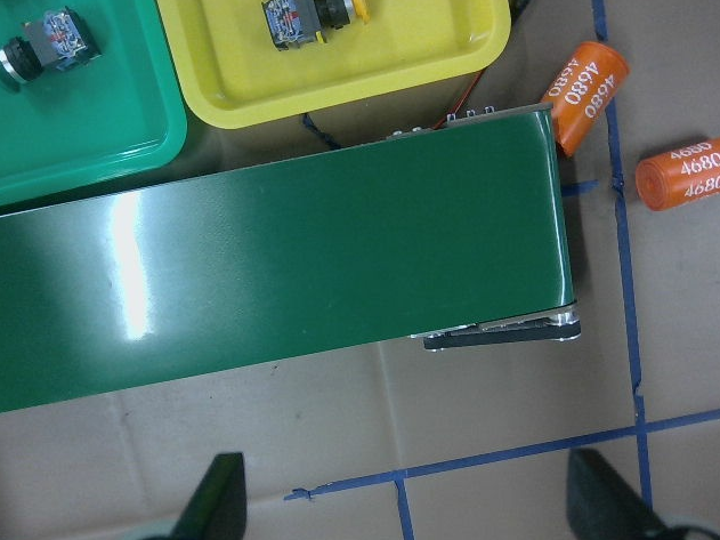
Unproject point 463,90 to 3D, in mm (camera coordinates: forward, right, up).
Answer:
(447, 89, 153)

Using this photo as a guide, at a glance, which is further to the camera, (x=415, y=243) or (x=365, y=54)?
(x=365, y=54)

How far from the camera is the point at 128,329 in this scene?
0.407 metres

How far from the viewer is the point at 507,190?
1.291ft

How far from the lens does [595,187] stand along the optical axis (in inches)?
18.30

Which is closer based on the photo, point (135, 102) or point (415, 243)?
point (415, 243)

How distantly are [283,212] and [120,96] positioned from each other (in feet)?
0.601

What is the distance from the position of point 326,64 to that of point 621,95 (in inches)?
10.05

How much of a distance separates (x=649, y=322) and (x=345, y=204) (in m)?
0.312

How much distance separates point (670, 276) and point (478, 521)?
0.299 m

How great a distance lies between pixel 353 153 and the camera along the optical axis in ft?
1.263

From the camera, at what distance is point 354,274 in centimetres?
40.2

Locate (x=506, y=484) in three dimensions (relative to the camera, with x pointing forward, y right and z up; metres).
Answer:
(0.516, 0.143, -0.211)

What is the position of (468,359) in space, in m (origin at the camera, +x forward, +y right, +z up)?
(0.491, 0.101, -0.083)

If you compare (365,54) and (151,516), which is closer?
(365,54)

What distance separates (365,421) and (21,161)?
0.381 meters

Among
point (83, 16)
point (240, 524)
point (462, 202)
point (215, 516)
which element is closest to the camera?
point (215, 516)

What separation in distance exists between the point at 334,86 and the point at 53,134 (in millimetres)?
243

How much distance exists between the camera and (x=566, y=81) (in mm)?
417

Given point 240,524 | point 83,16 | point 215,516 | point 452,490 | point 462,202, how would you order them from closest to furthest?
point 215,516, point 240,524, point 462,202, point 83,16, point 452,490

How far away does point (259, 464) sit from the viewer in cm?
50.8

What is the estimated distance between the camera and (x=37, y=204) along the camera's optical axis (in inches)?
17.72

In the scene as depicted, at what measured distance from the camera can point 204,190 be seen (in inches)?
15.30
